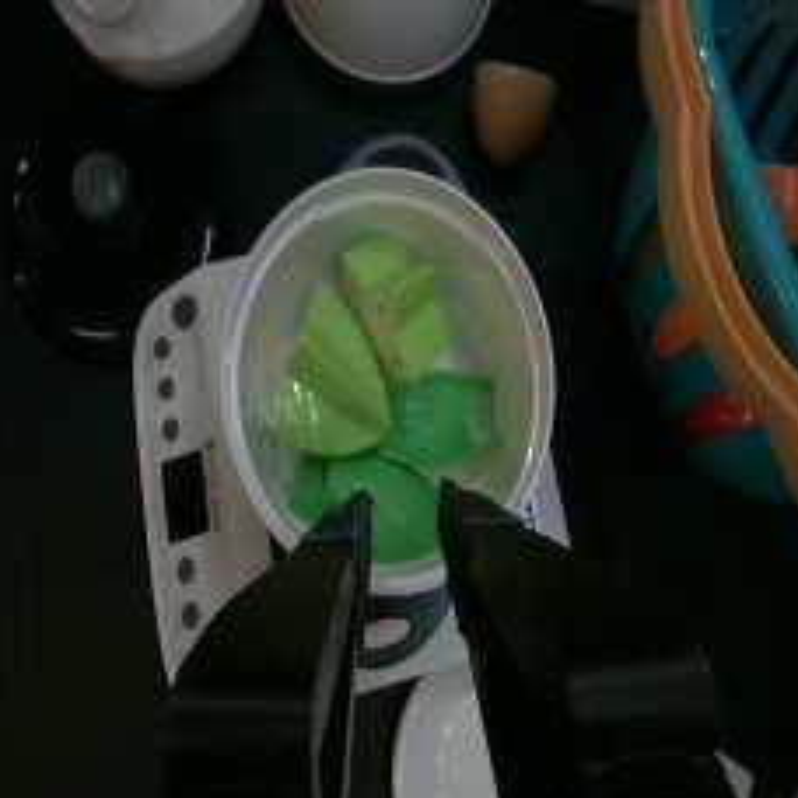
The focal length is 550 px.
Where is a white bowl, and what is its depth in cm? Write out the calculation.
Position in the image: (379, 43)
Edges: (309, 42), (470, 42)
Size in the image = 470 − 309 = 161 px
Physical size ≈ 8.6 cm
Distance = focal length × physical size ÷ size in the image = 550 × 8.6 ÷ 161 = 29.4 cm
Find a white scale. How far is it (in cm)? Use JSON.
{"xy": [208, 544], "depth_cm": 22.3}
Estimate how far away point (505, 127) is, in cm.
27.5
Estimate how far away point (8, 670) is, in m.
0.23
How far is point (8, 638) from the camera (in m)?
0.24
